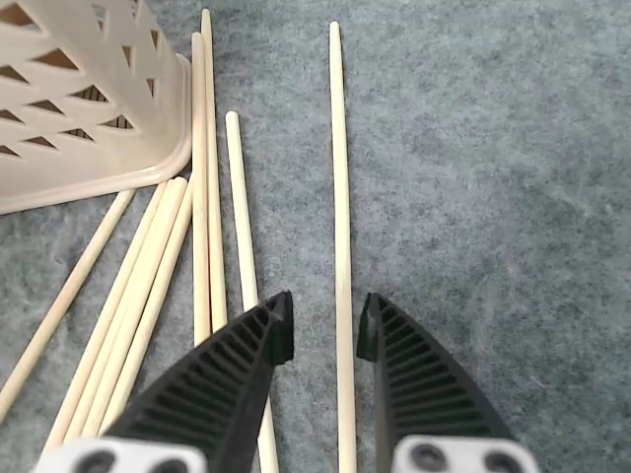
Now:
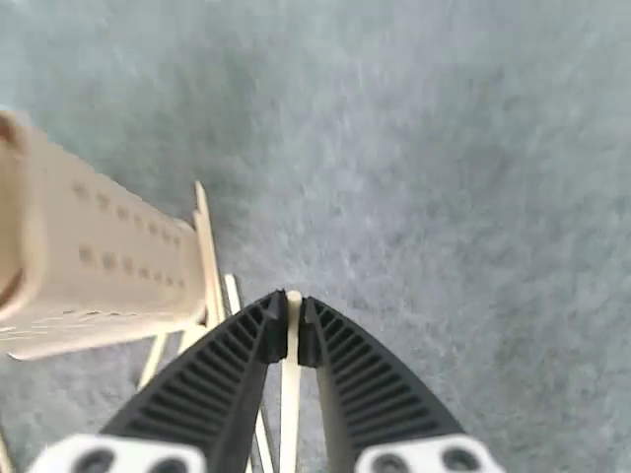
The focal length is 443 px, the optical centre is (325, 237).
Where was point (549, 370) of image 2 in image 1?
out of view
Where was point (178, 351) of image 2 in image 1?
[143, 220]
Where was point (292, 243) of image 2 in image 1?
[326, 74]
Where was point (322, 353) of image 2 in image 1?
on the gripper
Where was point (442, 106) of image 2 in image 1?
out of view
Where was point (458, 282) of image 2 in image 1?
[599, 113]
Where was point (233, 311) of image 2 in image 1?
[230, 163]
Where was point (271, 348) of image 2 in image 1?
on the gripper
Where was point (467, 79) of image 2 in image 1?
out of view
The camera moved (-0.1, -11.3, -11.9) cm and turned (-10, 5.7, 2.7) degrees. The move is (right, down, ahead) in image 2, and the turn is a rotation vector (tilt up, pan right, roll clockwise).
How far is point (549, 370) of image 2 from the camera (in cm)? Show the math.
Match in image 1: out of view, so can't triangulate
Depth ~ 27.9 cm
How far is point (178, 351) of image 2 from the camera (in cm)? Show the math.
Match in image 1: (143, 220)
Lens distortion: small
With the camera's turn undone = (143, 220) rotated by (10, -5.7, -2.7) degrees = (82, 149)
Disparity in y = 149 - 351 = -202 px
Pixels from centre = 149 - 237 = -88 px
Depth = (focal length * move down - pixels from centre * move ahead) / disparity = (443 * (-11.3) - (-88) * (-11.9)) / (-202) = (-5005.9 - 1047.2) / (-202) = -6053.1 / (-202) = 30.0 cm
